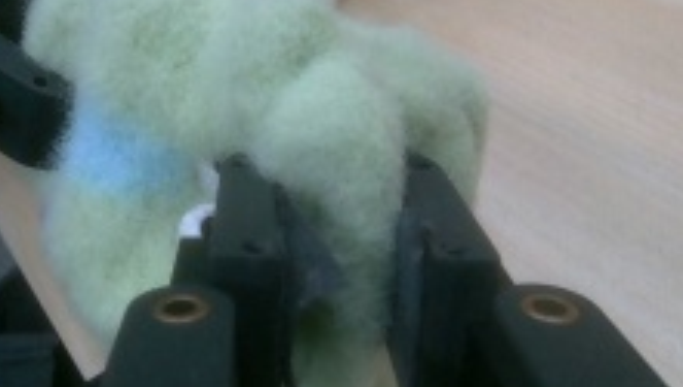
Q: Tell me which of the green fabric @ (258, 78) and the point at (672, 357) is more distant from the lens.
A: The point at (672, 357).
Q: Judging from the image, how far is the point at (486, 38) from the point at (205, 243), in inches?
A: About 5.8 inches.
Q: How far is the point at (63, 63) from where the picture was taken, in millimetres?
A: About 132 millimetres.
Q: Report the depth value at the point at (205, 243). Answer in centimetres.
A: About 8.7 centimetres.
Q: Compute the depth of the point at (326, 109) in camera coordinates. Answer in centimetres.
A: About 8.9 centimetres.
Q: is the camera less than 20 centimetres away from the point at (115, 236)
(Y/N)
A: Y.
